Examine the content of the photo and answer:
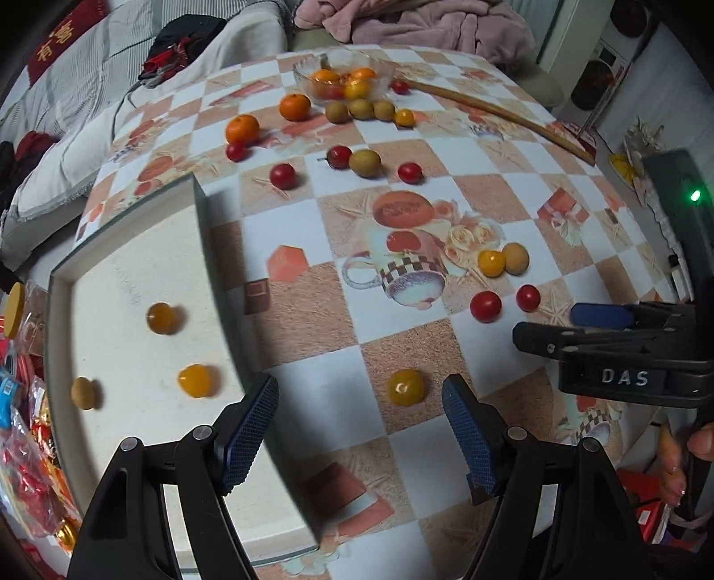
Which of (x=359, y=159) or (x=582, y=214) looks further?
(x=582, y=214)

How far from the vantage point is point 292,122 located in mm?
259

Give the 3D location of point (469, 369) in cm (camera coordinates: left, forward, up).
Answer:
(-7.4, 17.3, -4.4)

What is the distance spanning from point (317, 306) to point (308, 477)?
113mm

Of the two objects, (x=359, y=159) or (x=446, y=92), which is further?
(x=446, y=92)

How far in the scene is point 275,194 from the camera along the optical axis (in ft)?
0.716

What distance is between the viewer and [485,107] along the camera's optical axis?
0.287 meters

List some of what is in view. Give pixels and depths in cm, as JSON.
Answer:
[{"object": "long wooden stick", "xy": [504, 116], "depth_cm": 28.7}, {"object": "white tray", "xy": [133, 249], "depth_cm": 19.2}, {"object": "yellow tomato", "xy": [405, 387], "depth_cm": 15.2}]

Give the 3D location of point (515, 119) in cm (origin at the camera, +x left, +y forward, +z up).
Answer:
(-22.7, 28.5, 26.9)

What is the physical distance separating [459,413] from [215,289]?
0.154 m

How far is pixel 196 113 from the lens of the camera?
278mm

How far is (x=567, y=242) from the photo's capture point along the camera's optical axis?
21.7 centimetres

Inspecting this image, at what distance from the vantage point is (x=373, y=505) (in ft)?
0.456

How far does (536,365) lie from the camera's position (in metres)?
0.174

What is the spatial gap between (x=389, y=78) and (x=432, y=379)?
0.317 metres

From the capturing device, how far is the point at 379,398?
0.165m

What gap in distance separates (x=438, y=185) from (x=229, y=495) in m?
0.297

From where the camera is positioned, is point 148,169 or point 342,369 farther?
point 148,169
